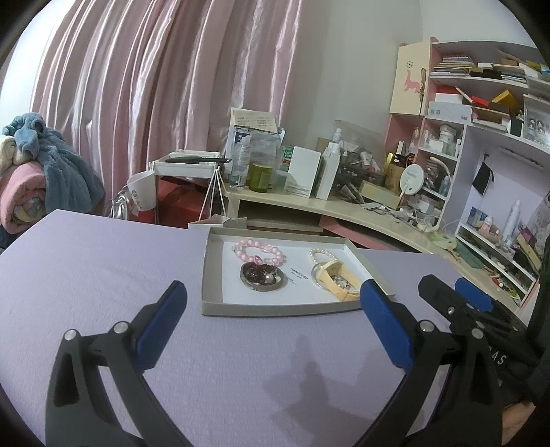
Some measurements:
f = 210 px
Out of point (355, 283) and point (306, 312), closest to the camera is point (306, 312).
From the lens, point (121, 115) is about 706 mm away.
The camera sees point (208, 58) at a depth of 709 mm.
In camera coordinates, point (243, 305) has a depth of 231 mm.
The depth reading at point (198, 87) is 760 mm.
